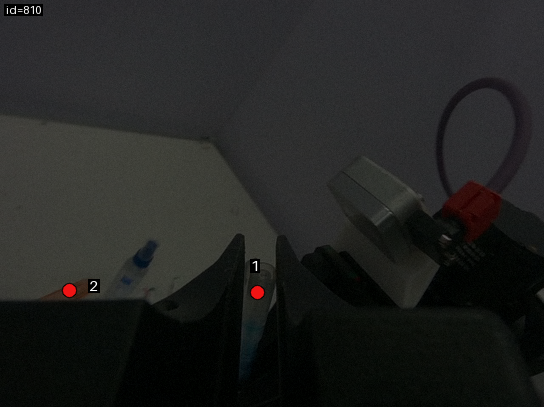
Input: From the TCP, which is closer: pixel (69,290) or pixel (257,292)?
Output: pixel (257,292)
